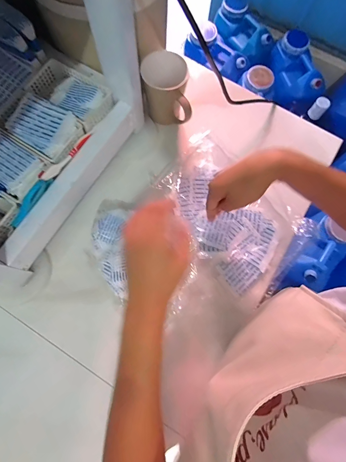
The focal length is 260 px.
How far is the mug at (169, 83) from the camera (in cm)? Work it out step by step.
Opposite edges: (160, 49), (175, 124)
Actual size ≈ 13.5 cm
Size in the image = √((175 - 160)² + (124 - 49)²) = 76 px
Distance = focal length × actual size / size in the image = 260 × 13.5 / 76 = 46.2 cm
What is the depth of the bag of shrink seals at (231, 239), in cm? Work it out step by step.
Opposite edges: (159, 178), (281, 281)
Actual size ≈ 27.9 cm
Size in the image = √((281 - 159)² + (281 - 178)²) = 160 px
Distance = focal length × actual size / size in the image = 260 × 27.9 / 160 = 45.3 cm
